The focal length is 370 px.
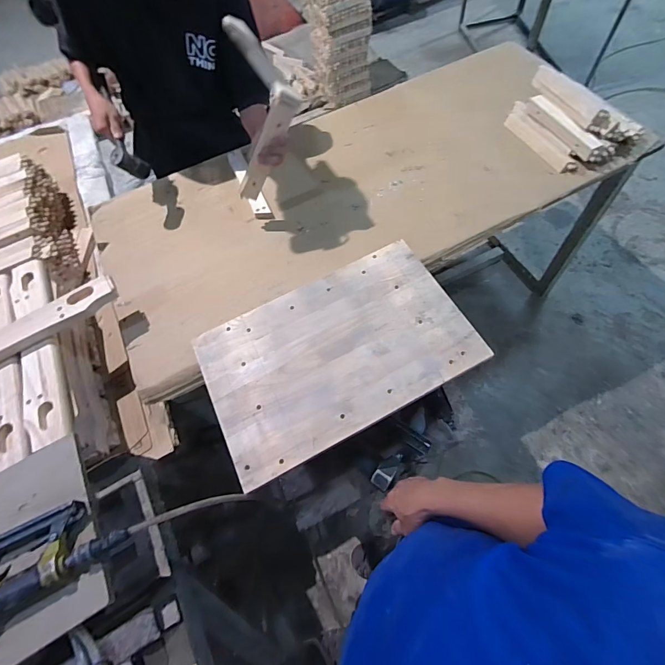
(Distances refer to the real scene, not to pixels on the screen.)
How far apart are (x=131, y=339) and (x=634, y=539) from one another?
3.111ft

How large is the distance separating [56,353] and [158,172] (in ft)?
2.262

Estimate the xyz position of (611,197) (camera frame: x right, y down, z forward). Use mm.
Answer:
(926, -449, 1169)

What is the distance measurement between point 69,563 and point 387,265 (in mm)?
772

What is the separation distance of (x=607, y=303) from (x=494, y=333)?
525 mm

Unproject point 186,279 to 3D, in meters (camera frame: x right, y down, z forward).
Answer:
(-0.374, -0.138, 0.958)

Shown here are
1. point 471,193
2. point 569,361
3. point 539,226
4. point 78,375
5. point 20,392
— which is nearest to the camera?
point 20,392

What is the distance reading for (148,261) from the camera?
0.997m

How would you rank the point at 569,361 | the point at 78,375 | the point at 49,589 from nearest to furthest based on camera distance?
the point at 49,589 → the point at 78,375 → the point at 569,361

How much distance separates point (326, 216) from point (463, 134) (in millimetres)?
492

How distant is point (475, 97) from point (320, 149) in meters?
0.521

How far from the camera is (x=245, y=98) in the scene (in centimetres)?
101.3

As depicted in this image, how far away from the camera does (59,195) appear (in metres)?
1.250

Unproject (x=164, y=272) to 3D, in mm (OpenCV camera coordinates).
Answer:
(-439, -158, 978)

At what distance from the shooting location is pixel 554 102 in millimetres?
982

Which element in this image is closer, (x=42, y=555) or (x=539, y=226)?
(x=42, y=555)

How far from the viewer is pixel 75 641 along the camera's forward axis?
1.769 ft

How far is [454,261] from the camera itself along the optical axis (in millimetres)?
1793

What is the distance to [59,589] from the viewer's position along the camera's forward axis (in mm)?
540

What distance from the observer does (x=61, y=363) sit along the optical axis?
79.8 centimetres

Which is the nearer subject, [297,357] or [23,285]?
[297,357]

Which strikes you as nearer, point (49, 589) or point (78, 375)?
point (49, 589)

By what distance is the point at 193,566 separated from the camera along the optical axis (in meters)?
1.352
